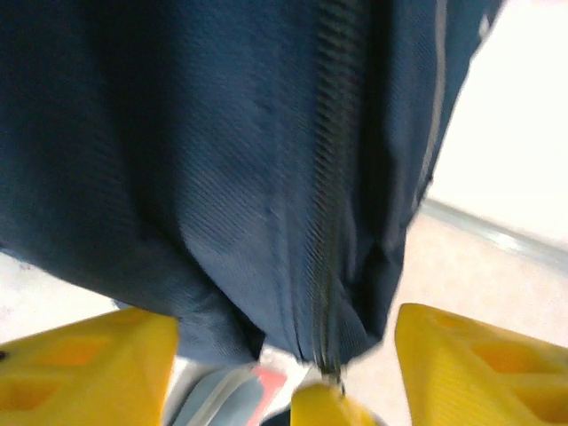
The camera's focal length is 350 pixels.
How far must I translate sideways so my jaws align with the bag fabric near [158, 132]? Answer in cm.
left: 2.7 centimetres
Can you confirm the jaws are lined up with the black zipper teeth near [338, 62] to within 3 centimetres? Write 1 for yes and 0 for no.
0
